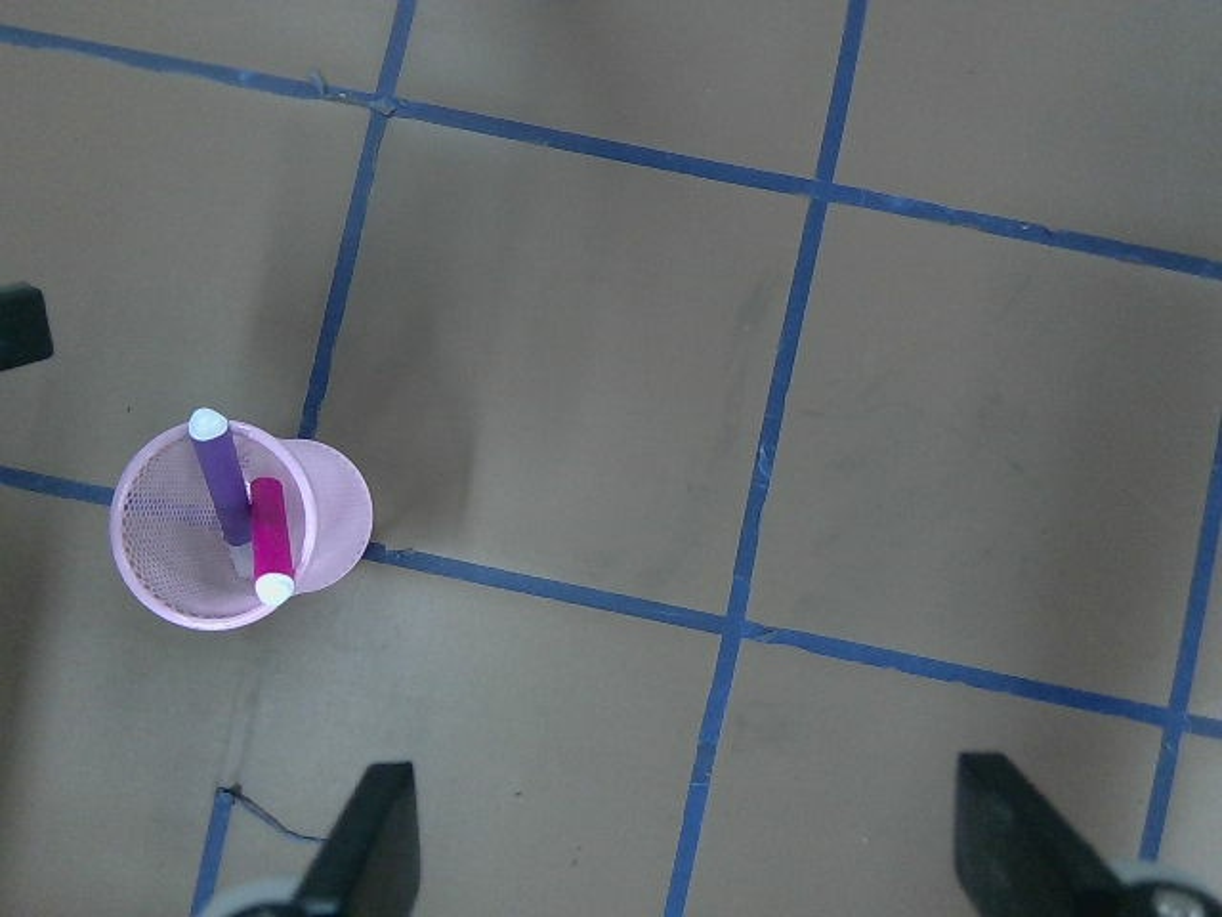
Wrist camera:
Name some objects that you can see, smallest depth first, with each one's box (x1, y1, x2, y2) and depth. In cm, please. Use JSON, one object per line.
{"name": "purple marker", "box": [189, 409, 252, 579], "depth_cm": 36.4}
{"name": "magenta marker", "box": [250, 478, 296, 608], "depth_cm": 36.6}
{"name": "pink mesh cup", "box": [109, 422, 372, 630], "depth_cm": 41.6}

